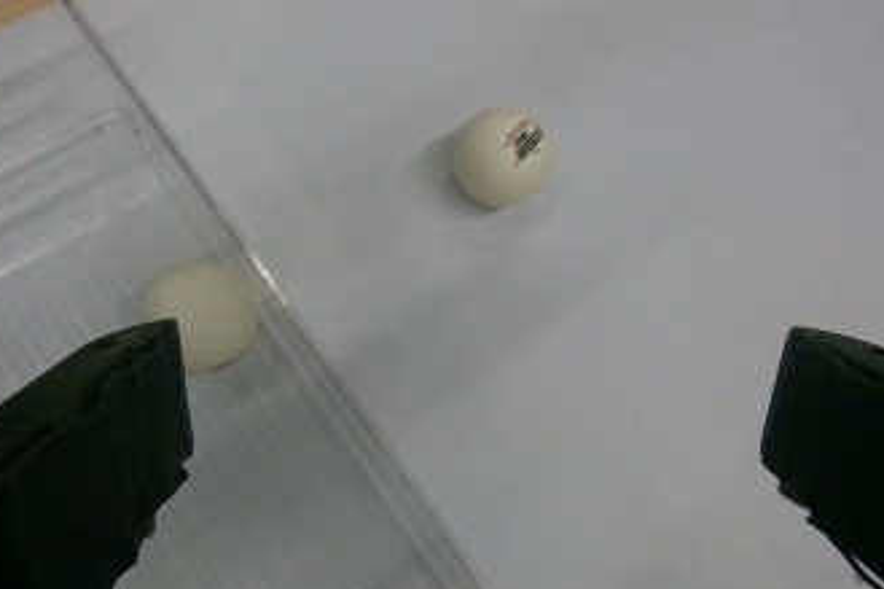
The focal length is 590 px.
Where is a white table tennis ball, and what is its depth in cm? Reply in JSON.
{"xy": [503, 151], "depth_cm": 22.3}
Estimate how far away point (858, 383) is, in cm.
7.1
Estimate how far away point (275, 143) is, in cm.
25.2
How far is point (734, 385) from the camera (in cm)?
25.0
